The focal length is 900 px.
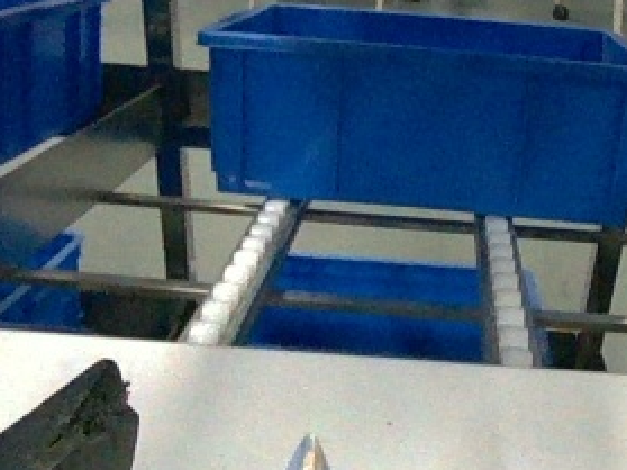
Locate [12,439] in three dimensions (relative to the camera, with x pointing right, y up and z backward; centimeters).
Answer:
(-2.7, -1.9, -8.8)

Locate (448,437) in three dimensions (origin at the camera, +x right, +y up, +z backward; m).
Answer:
(0.072, -0.105, -0.468)

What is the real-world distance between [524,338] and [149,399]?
29.7cm

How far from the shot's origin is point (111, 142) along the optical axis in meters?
1.076

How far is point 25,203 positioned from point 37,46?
256 mm

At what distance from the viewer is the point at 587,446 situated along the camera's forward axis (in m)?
0.460

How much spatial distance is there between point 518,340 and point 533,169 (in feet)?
0.944

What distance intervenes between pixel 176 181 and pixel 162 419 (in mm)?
842

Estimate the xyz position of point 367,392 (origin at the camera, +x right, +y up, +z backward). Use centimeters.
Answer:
(3.2, -8.6, -49.9)

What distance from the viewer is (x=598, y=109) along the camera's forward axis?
867 mm

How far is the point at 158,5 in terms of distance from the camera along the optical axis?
1183 millimetres

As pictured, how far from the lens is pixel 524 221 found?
1.157 metres

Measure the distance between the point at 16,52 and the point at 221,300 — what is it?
0.440 m

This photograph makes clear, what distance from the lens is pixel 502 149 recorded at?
2.951 ft

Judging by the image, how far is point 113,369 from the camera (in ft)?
0.329

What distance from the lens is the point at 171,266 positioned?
4.511 ft

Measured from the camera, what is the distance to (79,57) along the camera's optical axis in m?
1.181
